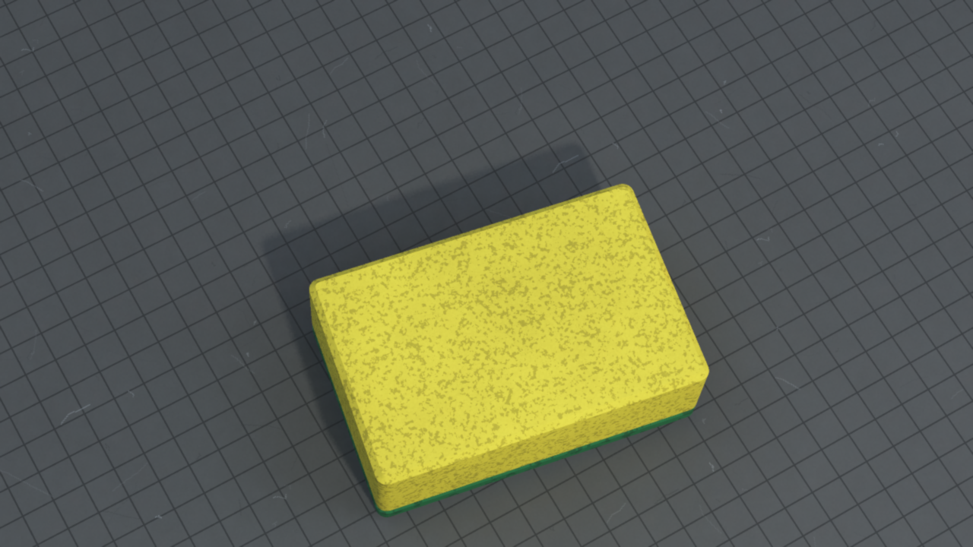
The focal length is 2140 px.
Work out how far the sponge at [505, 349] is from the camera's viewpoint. 25.7 in
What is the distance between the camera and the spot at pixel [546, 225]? 26.4 in
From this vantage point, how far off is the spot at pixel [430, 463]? 25.1 in
